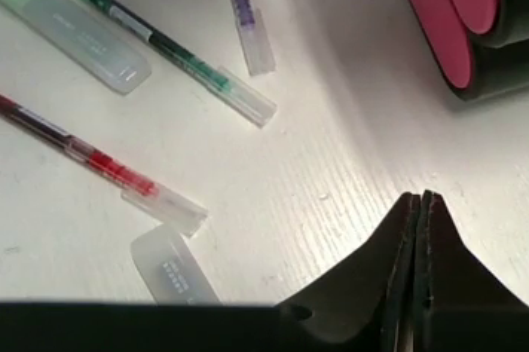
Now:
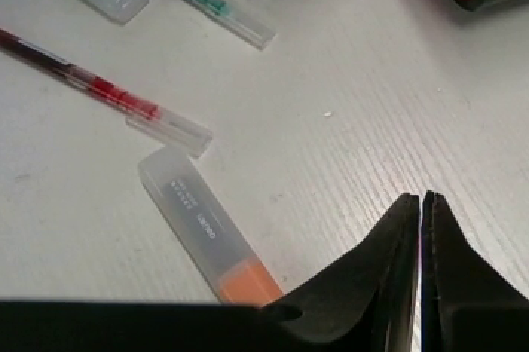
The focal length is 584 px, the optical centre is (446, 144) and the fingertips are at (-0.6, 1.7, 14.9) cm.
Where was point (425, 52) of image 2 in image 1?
[421, 137]
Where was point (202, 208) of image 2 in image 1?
[193, 292]
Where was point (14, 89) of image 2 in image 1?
[11, 158]
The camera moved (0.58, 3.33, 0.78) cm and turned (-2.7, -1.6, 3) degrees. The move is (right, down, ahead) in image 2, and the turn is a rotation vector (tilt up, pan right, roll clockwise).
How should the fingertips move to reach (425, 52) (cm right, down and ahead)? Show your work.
In image 1: (421, 137)
Lens distortion: small
Corrected for the turn = (421, 137) rotated by (2.7, 1.6, -3) degrees = (436, 110)
Parallax in y = 110 - 52 = 58 px
Pixels from centre = 110 - 144 = -34 px
Depth = (focal length * move down - pixels from centre * move ahead) / parallax = (584 * 3.33 - (-34) * 0.78) / 58 = (1944.72 - (-26.52)) / 58 = 1971.24 / 58 = 34.0 cm
Right of the camera = (x - centre x) * depth / focal length = (425 - 446) * 34.0 / 584 = -1.2 cm
Down from the camera = (y - centre y) * depth / focal length = (52 - 144) * 34.0 / 584 = -5.4 cm
From the fingertips = (right, down, depth) - fingertips = (-1.2, -5.4, 34.0) - (-0.6, 1.7, 14.9) = (-0.6, -7.1, 19.1) cm
Between the fingers? no
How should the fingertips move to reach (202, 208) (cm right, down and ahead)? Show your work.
In image 1: (193, 292)
Lens distortion: small
Corrected for the turn = (193, 292) rotated by (2.7, 1.6, -3) degrees = (222, 274)
Parallax in y = 274 - 208 = 66 px
Pixels from centre = 274 - 144 = 130 px
Depth = (focal length * move down - pixels from centre * move ahead) / parallax = (584 * 3.33 - 130 * 0.78) / 66 = (1944.72 - 101.4) / 66 = 1843.32 / 66 = 27.9 cm
Right of the camera = (x - centre x) * depth / focal length = (202 - 446) * 27.9 / 584 = -11.7 cm
Down from the camera = (y - centre y) * depth / focal length = (208 - 144) * 27.9 / 584 = 3.1 cm
From the fingertips = (right, down, depth) - fingertips = (-11.7, 3.1, 27.9) - (-0.6, 1.7, 14.9) = (-11.1, 1.4, 13.0) cm
Between the fingers? no
